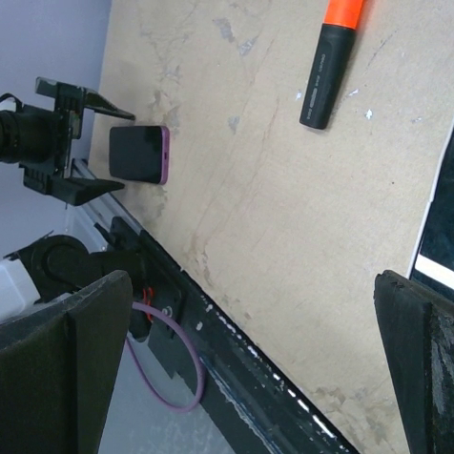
Do you see a marker anywhere?
Yes.
